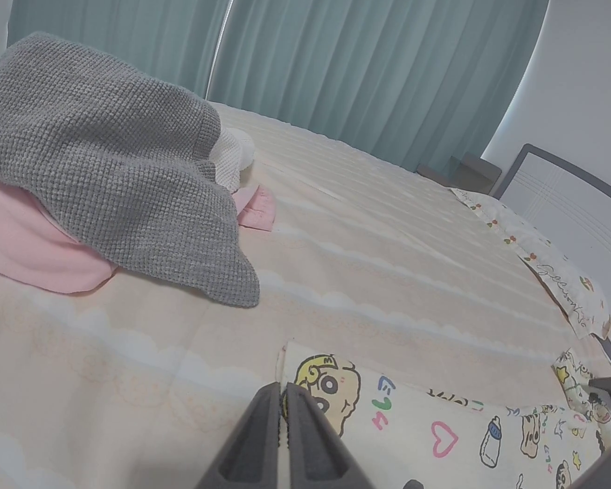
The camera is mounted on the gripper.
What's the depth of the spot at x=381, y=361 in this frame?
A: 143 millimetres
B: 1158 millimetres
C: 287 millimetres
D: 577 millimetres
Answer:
A
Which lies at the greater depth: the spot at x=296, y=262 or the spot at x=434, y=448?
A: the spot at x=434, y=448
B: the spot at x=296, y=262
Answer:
B
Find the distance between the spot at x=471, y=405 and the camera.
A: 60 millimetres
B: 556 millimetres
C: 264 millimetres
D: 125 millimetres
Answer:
D
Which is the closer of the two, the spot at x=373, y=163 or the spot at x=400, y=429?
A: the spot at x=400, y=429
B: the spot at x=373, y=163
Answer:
A
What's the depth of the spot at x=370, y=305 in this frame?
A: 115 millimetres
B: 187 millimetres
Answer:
B
